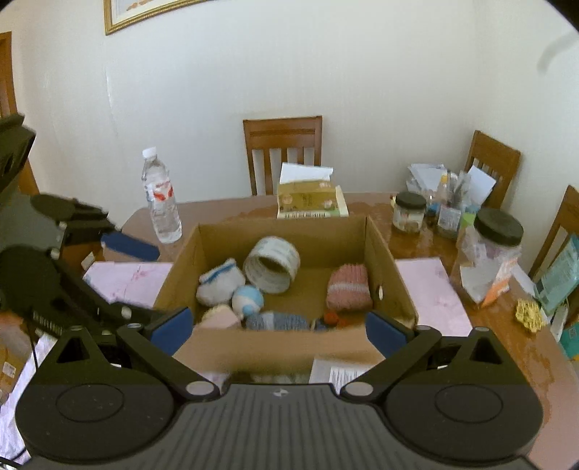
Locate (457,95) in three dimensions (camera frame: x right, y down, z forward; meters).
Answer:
(0.952, -0.817, 1.041)

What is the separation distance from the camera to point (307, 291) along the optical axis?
439 millimetres

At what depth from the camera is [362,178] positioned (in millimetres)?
1371

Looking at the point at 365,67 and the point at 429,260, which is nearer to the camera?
the point at 429,260

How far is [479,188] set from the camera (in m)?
1.06

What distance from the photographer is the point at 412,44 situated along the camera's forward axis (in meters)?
0.93

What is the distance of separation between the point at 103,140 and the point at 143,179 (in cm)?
116.4

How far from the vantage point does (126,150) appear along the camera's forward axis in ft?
4.28

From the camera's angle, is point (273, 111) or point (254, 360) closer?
point (254, 360)

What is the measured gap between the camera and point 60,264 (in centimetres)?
12.6

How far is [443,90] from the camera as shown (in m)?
1.04

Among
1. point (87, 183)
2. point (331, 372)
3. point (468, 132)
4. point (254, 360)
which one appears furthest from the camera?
point (87, 183)

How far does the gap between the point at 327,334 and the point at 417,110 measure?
4.461ft

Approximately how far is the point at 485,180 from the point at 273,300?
4.182 feet

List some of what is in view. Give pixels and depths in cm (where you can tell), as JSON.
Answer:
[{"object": "tape roll", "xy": [272, 263]}, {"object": "pink cloth", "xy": [434, 297], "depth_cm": 39.6}]

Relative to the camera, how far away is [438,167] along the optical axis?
120.1 centimetres

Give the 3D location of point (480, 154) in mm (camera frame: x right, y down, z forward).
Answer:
(1068, -502, 1082)

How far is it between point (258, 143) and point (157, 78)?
65.9 cm
